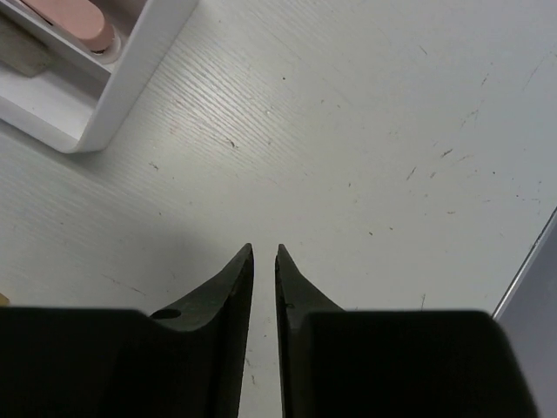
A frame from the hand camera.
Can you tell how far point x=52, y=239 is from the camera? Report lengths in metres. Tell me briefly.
Looking through the camera, point x=52, y=239 is about 0.245 metres away.
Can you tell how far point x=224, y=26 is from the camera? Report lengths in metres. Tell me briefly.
Looking through the camera, point x=224, y=26 is about 0.256 metres away.
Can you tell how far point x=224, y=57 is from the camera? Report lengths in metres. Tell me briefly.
Looking through the camera, point x=224, y=57 is about 0.259 metres away.
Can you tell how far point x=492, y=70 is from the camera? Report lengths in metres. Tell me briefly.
Looking through the camera, point x=492, y=70 is about 0.329 metres away.
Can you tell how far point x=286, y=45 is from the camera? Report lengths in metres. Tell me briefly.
Looking through the camera, point x=286, y=45 is about 0.271 metres away.
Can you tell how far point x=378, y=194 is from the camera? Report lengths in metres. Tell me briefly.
Looking through the camera, point x=378, y=194 is about 0.314 metres away.
